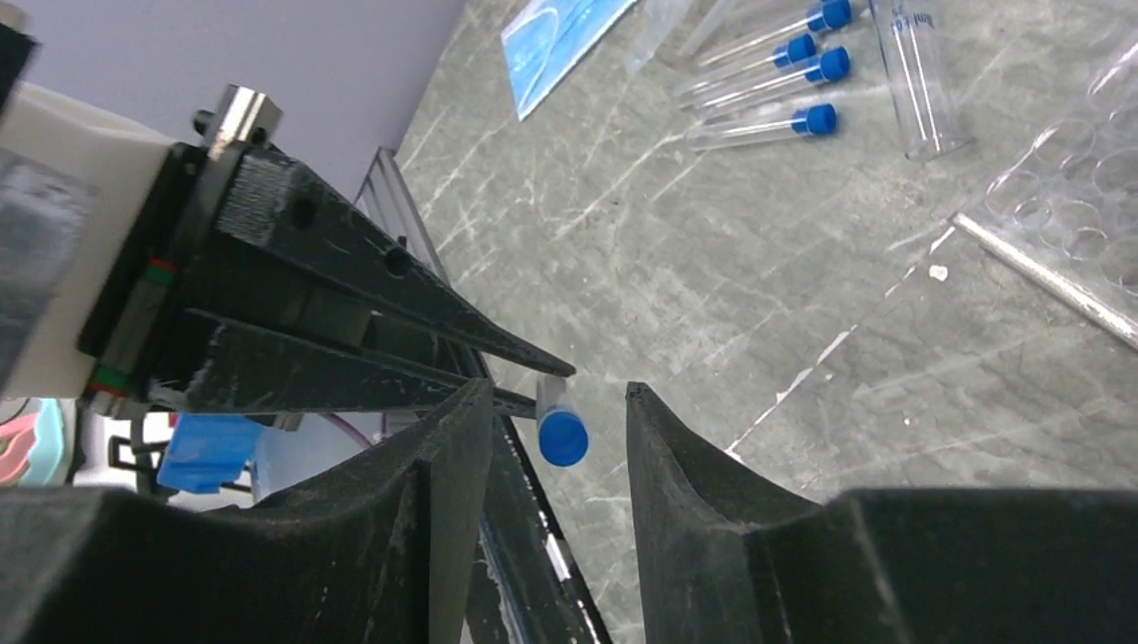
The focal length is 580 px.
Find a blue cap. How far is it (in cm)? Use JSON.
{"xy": [562, 435], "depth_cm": 15.0}
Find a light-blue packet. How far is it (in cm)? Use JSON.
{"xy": [558, 27], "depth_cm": 44.3}
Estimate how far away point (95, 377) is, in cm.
12.1
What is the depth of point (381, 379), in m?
0.163
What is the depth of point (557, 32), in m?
0.444
